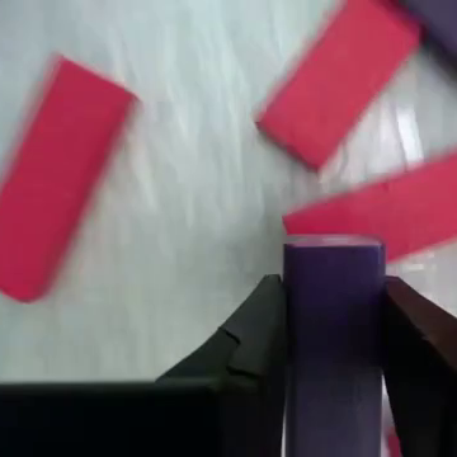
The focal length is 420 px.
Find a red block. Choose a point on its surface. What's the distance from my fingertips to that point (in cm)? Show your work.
Where the fingertips would meet: at (325, 298), depth ≈ 10.9 cm
Red block: at (85, 105), depth ≈ 14.9 cm
Ahead = object depth - fingertip depth = 14.9 - 10.9 = 4.0 cm
Right of the fingertips ≈ -8.3 cm
Down from the fingertips ≈ -6.3 cm
Total distance = √(ahead² + right² + down²) = √(4.0² + (-8.3)² + (-6.3)²) = 11.2 cm
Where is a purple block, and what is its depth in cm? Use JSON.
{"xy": [333, 264], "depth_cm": 9.6}
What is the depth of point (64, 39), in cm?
16.3
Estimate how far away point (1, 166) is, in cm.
16.6
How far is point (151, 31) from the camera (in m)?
0.161
